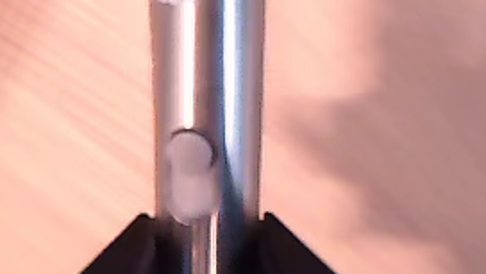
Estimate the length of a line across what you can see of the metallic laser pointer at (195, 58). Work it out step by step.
Physical size ≈ 1.4 cm
Opposite edges: (153, 57), (261, 61)
Size in the image = sqrt((261 - 153)^2 + (61 - 57)^2) = 108 px
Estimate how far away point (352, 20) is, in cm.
17.0
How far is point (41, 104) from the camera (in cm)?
20.1
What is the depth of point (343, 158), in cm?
17.8
